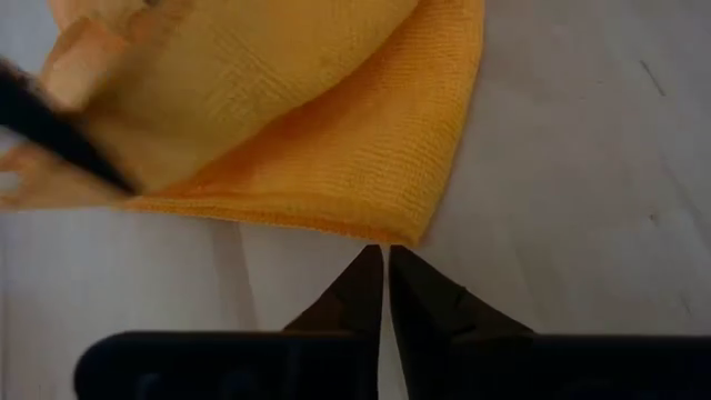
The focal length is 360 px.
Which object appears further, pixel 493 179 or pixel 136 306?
pixel 136 306

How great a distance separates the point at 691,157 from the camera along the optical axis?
11.0cm

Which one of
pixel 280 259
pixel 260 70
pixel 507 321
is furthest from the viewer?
pixel 280 259

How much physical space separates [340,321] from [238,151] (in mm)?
103

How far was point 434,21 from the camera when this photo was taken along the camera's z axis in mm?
134

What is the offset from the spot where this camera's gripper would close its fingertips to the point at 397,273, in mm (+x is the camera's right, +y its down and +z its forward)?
(0, -1, -19)

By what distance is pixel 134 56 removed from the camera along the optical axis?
0.092 m

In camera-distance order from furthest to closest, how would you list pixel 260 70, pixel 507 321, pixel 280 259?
1. pixel 280 259
2. pixel 260 70
3. pixel 507 321

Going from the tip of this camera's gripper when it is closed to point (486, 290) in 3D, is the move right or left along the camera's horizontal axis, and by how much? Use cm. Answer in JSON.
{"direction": "right", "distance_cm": 3.3}

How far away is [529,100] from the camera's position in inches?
4.94

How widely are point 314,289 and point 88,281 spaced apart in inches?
4.49

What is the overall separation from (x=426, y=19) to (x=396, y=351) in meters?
0.122

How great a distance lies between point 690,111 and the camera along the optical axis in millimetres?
112

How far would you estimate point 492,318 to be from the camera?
63 millimetres

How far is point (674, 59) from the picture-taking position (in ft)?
0.378

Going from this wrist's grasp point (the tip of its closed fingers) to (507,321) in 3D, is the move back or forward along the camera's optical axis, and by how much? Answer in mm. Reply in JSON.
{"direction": "back", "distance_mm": 47}

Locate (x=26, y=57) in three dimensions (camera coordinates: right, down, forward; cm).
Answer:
(-18.8, -8.3, 20.2)

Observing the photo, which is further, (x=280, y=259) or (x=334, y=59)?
(x=280, y=259)

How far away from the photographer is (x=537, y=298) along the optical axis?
0.116m

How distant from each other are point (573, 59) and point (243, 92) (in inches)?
4.40

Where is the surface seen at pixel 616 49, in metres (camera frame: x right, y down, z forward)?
(0.087, -0.052, 0.120)

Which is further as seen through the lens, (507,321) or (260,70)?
(260,70)

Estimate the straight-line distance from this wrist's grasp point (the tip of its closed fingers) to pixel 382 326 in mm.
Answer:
30

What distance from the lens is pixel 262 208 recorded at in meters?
0.139

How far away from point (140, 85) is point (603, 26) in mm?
149

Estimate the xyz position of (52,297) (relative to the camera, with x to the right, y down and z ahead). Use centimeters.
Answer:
(-14.7, 4.5, 17.1)

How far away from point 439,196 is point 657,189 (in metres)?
0.067
